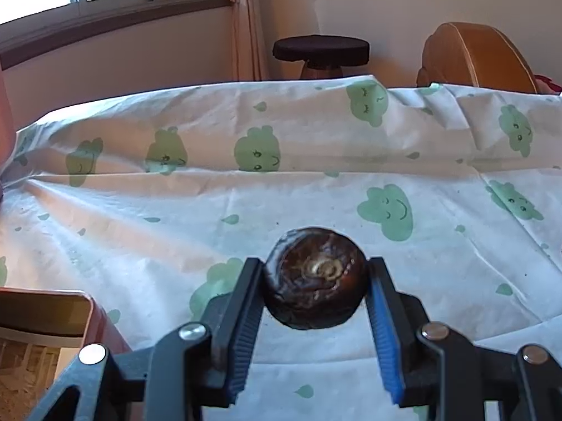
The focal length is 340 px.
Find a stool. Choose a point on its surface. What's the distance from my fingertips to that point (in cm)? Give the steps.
Where the fingertips would meet: pixel (313, 269), depth ≈ 13.1 cm
Stool: pixel (325, 55), depth ≈ 188.7 cm
Ahead = object depth - fingertip depth = 188.7 - 13.1 = 175.6 cm
Right of the fingertips ≈ 6.5 cm
Down from the fingertips ≈ -76.5 cm
Distance = √(ahead² + right² + down²) = √(175.6² + 6.5² + (-76.5)²) = 191.7 cm
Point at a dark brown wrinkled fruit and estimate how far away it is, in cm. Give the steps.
Position in the image: (319, 281)
Edge pixels: (266, 278), (368, 278)
Size in the image = 368 - 266 = 102 px
Real size ≈ 3.3 cm
Distance from the camera = focal length × real size / size in the image = 340 × 3.3 / 102 = 11.0 cm
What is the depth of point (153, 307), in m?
0.182
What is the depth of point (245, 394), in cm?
14.0
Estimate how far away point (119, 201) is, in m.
0.265
